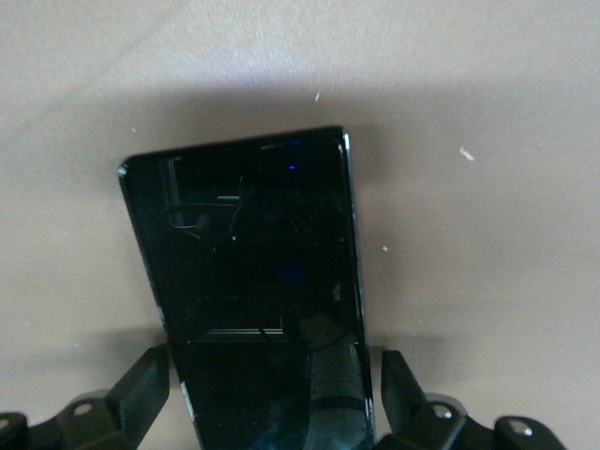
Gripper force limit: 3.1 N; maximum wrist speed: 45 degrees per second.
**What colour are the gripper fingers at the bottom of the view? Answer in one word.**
Black

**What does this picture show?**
A dark, glossy phone-like slab lies on a plain pale surface between two gripper fingers, with a few tiny light specks scattered nearby.

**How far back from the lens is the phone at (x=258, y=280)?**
approx. 0.120m

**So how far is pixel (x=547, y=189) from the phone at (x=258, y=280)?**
approx. 0.104m

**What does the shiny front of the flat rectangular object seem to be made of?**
Glass or glossy plastic

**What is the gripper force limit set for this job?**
3.1 N

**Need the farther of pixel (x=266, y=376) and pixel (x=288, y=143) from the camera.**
pixel (x=266, y=376)

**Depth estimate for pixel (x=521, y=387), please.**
approx. 0.154m

